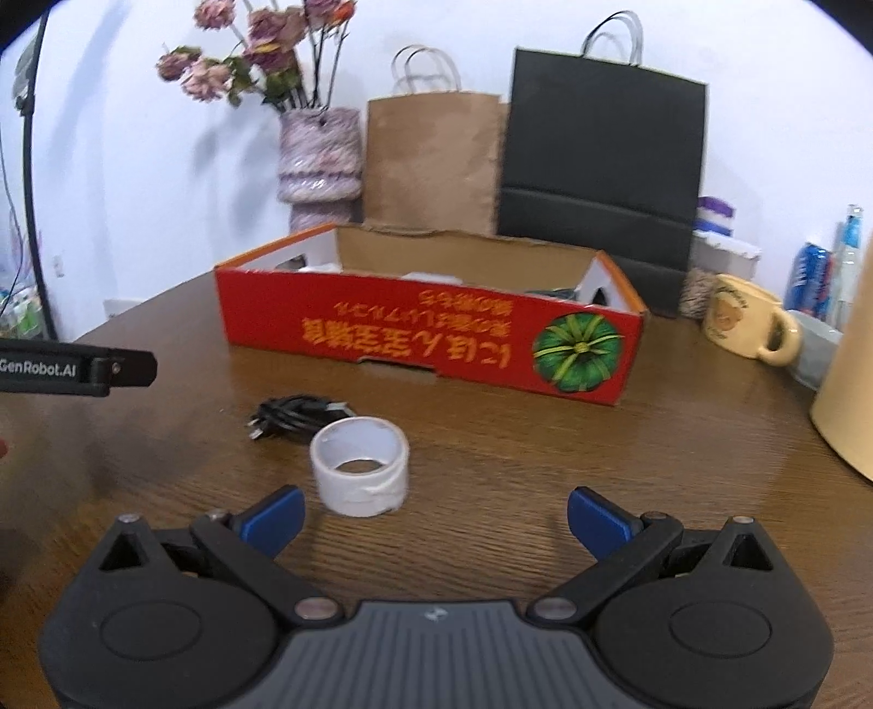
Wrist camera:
| grip width for the tape roll at (374, 493) | 0.042 meters. |
| camera depth of the cardboard box at (326, 291) | 0.272 meters. |
